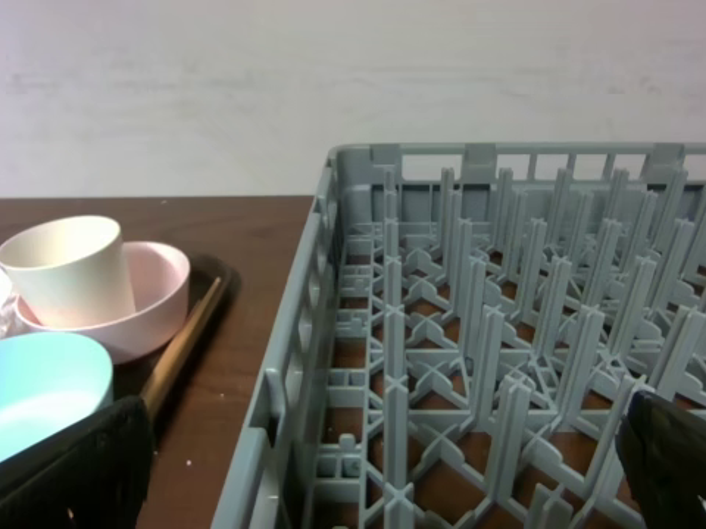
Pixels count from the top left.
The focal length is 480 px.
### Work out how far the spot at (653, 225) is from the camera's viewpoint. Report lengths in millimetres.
around 460 millimetres

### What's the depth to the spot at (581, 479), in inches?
around 9.5 inches

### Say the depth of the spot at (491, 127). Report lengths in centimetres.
around 56.1 centimetres

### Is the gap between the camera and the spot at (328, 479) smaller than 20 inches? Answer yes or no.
yes

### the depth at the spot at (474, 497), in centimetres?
around 25.2 centimetres

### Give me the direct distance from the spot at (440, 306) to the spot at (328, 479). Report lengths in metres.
around 0.180 metres

